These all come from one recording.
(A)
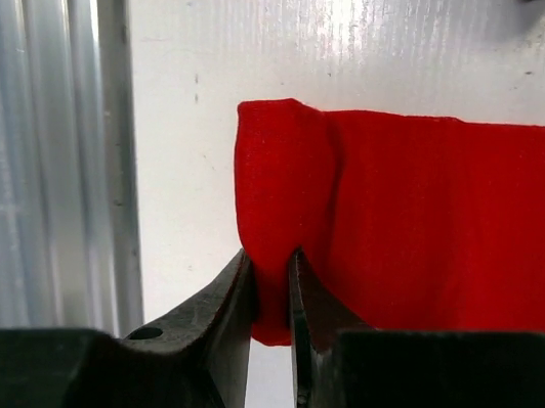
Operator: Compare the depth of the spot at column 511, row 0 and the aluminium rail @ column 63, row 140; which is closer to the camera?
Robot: The spot at column 511, row 0
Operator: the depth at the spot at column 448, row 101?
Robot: 13.2 centimetres
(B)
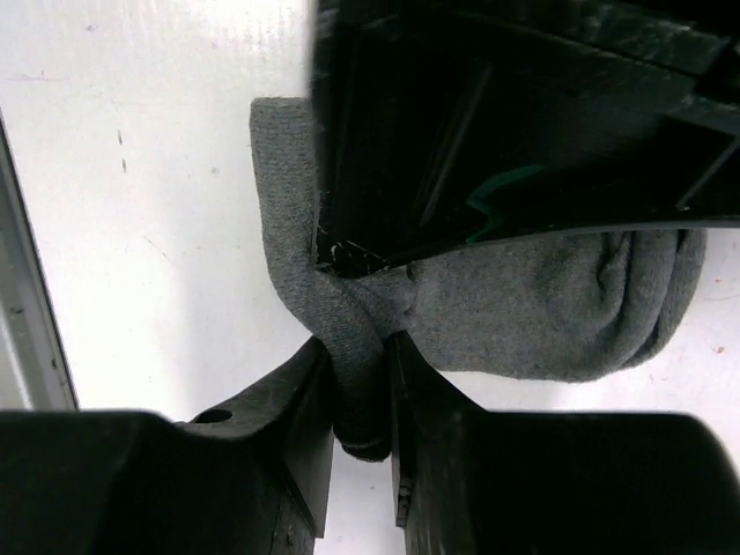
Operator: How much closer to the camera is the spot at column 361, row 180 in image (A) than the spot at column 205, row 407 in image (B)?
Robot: 3.2 centimetres
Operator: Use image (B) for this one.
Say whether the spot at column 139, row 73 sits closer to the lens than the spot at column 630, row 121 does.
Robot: No
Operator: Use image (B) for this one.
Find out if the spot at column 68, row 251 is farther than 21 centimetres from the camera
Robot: No
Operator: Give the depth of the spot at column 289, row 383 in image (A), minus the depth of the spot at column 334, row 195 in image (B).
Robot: 7.6 centimetres
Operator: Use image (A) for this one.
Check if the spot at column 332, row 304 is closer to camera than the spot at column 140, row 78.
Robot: Yes
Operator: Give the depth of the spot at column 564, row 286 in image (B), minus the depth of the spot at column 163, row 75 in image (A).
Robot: -2.7 centimetres
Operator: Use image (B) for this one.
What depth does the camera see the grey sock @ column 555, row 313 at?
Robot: 15.0 centimetres
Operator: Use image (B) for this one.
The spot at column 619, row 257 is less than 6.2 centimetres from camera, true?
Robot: No
